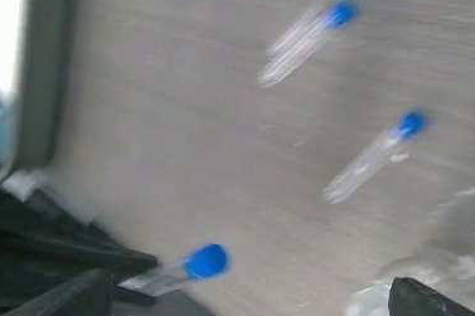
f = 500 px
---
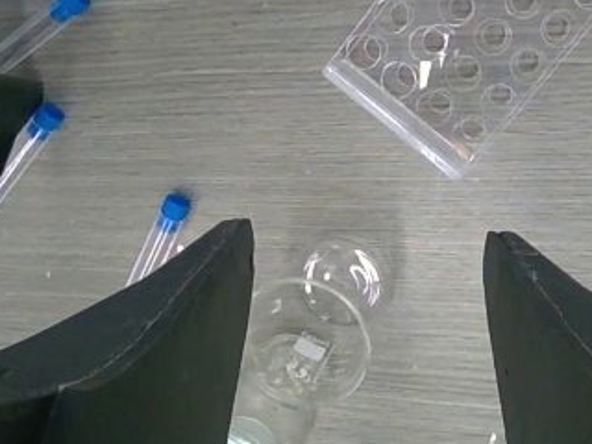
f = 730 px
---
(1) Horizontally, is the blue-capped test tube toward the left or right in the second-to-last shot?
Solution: Right
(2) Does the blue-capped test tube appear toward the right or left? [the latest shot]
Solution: Left
